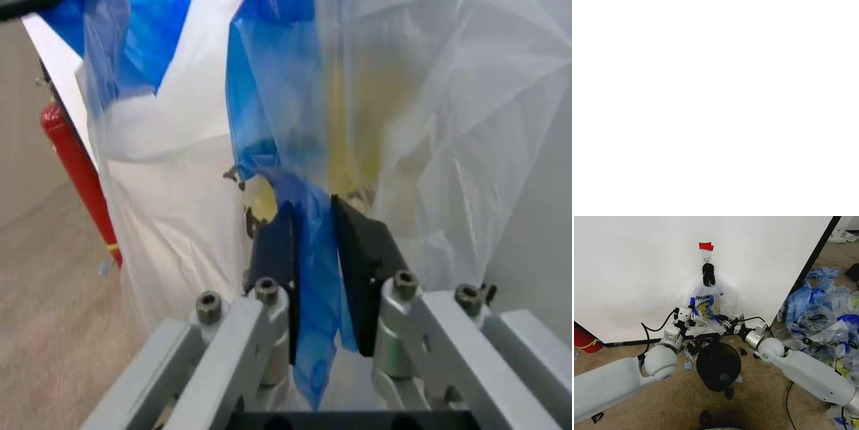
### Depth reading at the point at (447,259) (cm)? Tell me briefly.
About 21.6 centimetres from the camera.

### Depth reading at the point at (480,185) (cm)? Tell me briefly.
About 19.3 centimetres from the camera.

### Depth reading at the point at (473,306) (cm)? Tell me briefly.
About 7.5 centimetres from the camera.

